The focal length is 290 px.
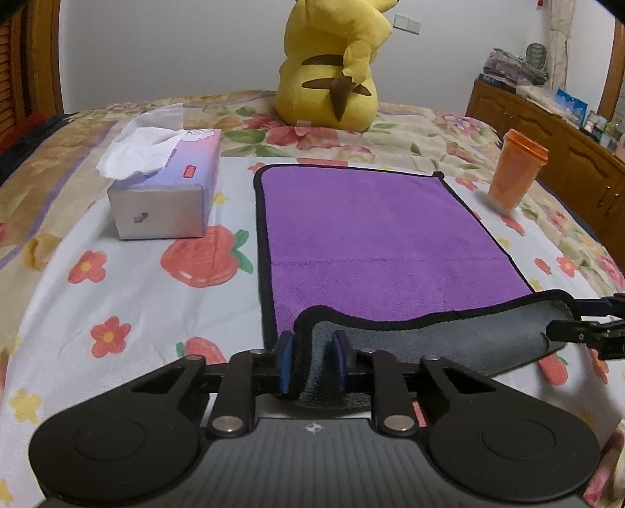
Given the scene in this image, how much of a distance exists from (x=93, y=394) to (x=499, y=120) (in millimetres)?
1990

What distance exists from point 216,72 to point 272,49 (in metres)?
0.314

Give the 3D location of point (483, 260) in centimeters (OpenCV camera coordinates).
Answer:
(18.9, -1.2, 29.2)

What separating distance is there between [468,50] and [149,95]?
6.358ft

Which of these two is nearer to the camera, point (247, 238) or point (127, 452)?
point (127, 452)

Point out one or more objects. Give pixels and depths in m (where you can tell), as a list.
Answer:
- tissue box (164,192): 0.211 m
- wooden cabinet (555,149)
- purple towel (371,238): 0.282 m
- yellow plush toy (328,67): 0.497 m

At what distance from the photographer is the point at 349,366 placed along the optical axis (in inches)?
3.88

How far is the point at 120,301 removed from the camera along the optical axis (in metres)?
0.185

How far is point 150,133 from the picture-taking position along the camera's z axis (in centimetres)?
24.9

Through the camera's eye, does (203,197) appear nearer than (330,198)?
Yes

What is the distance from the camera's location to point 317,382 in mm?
141

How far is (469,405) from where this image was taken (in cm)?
6.2

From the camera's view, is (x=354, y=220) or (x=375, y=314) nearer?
(x=375, y=314)

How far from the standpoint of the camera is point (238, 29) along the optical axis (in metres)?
1.044

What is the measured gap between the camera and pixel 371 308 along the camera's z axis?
0.714 ft

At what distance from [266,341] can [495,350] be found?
16.8 centimetres

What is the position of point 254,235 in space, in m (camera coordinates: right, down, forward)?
(-0.057, -0.032, 0.263)

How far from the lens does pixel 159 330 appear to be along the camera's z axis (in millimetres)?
177
